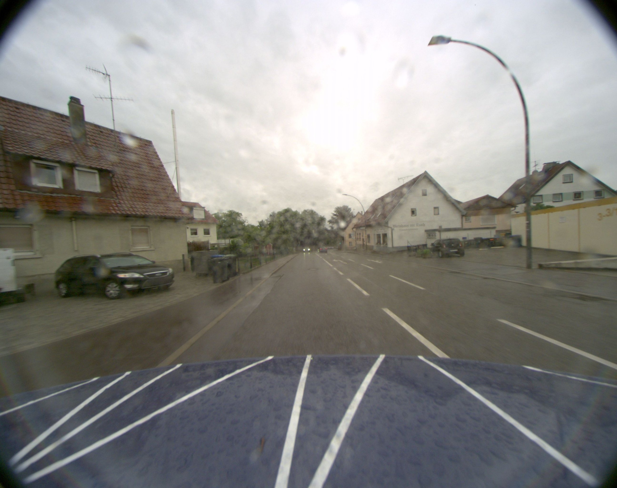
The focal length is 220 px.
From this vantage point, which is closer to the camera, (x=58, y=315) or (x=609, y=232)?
(x=58, y=315)

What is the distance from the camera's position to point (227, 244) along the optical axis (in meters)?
35.8

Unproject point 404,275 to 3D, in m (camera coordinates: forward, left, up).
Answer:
(10.83, -4.73, -1.43)

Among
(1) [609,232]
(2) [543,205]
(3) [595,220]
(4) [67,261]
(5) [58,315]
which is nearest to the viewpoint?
(5) [58,315]

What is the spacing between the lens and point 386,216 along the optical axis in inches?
1151

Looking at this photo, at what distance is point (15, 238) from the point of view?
8.60m

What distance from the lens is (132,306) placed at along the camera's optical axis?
21.0 ft

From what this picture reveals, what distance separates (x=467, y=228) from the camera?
1022 inches

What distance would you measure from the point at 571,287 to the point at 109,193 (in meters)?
19.7

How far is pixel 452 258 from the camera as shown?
1646 cm

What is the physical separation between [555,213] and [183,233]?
25147 mm

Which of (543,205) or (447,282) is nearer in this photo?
(447,282)

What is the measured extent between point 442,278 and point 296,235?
70551 millimetres

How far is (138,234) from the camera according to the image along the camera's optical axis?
12.0 m

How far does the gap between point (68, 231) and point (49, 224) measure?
62 cm

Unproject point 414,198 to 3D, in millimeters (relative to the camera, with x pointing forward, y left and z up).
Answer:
(28913, -13945, 6319)

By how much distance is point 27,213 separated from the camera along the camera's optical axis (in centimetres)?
845

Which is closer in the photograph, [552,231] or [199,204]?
[552,231]

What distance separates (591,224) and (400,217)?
57.5ft

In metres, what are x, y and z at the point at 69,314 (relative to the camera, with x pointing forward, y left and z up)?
(5.87, 6.51, -1.85)

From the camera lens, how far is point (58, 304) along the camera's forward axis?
748 centimetres

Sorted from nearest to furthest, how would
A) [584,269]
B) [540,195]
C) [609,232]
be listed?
[584,269] < [609,232] < [540,195]

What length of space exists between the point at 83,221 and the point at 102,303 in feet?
19.3
